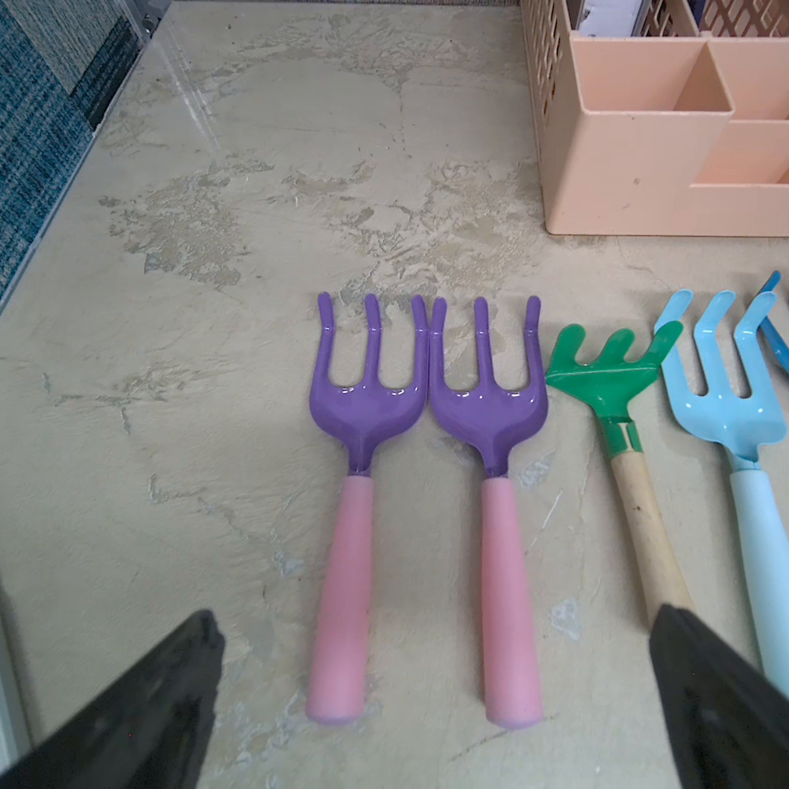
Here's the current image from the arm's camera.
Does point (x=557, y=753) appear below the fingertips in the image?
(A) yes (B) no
A
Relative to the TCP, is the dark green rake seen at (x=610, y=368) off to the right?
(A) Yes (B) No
A
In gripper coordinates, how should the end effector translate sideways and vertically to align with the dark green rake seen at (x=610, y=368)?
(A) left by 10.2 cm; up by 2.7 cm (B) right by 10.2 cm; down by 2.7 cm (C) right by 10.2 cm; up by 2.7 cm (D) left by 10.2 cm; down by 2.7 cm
B
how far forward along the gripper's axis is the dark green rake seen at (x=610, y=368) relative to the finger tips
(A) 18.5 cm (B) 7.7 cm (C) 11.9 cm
A
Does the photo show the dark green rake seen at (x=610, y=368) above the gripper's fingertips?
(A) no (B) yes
B
